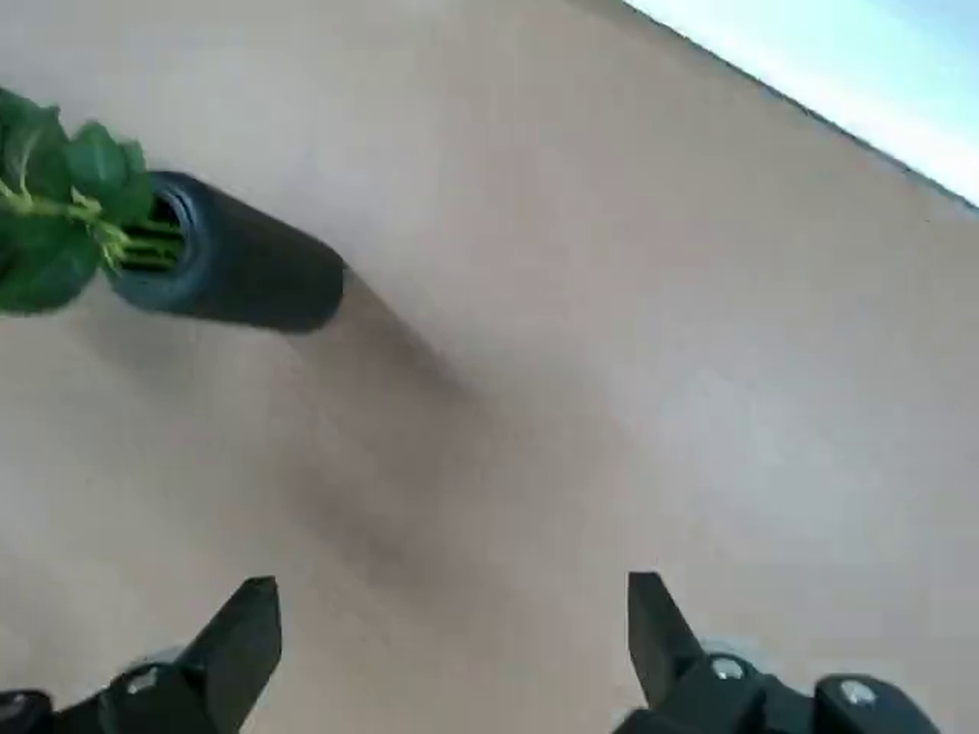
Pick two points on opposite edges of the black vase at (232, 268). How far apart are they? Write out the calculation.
Real size ~ 8.7 cm
Opposite edges: (210, 319), (258, 211)
Size in the image = sqrt((258 - 210)**2 + (319 - 211)**2) = 118 px
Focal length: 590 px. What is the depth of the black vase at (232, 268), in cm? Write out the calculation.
Distance from the camera = focal length * real size / size in the image = 590 * 8.7 / 118 = 43.5 cm
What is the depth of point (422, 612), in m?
0.535
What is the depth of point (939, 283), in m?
0.458
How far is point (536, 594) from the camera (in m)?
0.516
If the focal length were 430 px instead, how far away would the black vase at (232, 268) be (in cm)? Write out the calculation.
Distance from the camera = focal length * real size / size in the image = 430 * 8.7 / 118 = 31.7 cm
